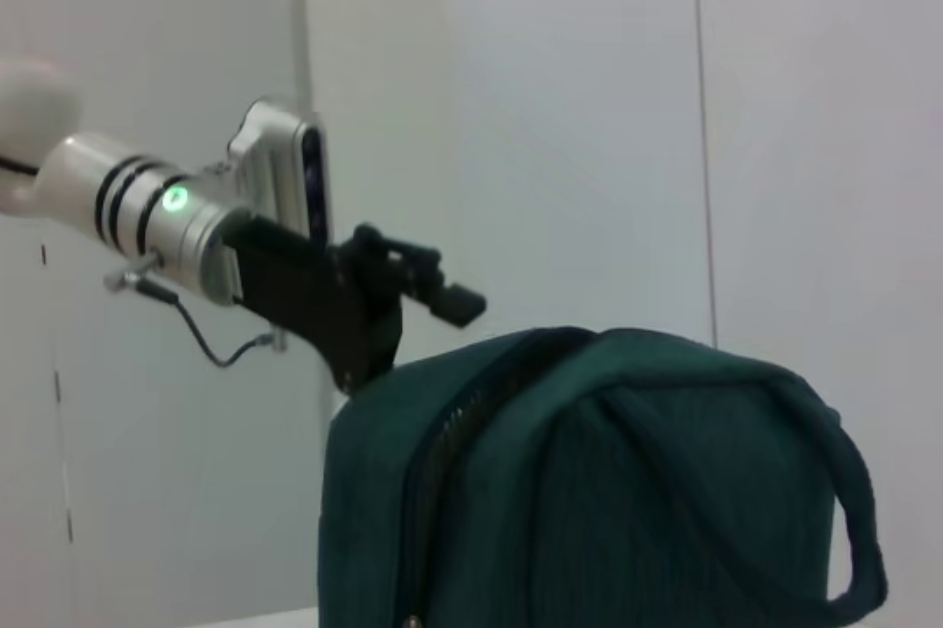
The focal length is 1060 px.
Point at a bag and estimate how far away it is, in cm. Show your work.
Pixel: (576, 579)
Endpoints: (317, 583), (886, 583)
Apparent size = 886 − 317 = 569 px
True size ≈ 21.4 cm
Depth = focal length × true size / apparent size = 1060 × 21.4 / 569 = 39.9 cm
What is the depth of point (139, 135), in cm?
130.2
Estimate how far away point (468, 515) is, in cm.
36.7
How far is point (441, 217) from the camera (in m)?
1.041
